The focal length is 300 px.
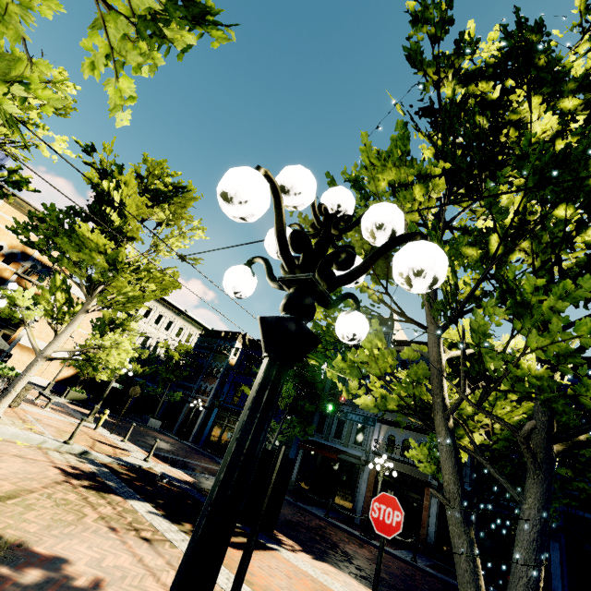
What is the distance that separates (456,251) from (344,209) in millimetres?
3734

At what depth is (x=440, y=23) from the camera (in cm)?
416

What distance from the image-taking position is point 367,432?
20641mm

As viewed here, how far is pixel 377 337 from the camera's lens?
4.27 m

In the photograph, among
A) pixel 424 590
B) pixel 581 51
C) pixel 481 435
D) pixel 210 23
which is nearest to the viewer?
pixel 210 23

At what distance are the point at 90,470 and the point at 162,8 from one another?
34.7ft

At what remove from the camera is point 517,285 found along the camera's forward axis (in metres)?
2.54

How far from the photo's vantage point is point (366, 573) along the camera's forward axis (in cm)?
873

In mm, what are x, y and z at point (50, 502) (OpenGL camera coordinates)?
(-4544, -3842, -5477)

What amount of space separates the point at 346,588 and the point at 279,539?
97.1 inches

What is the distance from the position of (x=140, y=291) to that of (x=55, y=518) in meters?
8.20

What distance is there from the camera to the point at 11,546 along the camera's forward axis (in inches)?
152

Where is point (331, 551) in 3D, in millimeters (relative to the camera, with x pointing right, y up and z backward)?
(1159, -8353, -9633)

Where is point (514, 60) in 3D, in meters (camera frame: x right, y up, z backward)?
(3.18, 3.41, -4.29)

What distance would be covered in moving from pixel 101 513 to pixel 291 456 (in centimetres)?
1828

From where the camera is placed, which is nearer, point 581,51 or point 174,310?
point 581,51

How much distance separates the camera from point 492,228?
373 centimetres

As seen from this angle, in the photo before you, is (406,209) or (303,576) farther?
(303,576)

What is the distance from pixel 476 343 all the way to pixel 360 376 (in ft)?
5.05

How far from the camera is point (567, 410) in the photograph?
7.80 feet

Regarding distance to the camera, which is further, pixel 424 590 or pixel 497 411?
pixel 424 590

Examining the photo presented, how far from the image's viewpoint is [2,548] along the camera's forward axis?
148 inches

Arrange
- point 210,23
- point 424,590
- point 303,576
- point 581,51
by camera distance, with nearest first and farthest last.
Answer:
point 210,23, point 581,51, point 303,576, point 424,590
